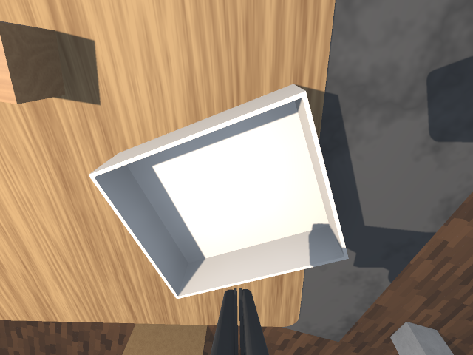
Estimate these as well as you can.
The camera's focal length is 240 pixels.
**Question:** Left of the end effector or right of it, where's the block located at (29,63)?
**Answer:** left

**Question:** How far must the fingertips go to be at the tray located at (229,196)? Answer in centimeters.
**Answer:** 8.1 centimeters

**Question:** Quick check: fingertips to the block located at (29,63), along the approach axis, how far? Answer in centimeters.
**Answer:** 6.5 centimeters

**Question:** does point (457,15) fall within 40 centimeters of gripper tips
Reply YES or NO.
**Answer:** YES

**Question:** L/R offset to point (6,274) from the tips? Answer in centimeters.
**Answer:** 22.5 centimeters left

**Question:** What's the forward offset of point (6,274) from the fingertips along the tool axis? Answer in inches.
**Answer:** 3.9 inches

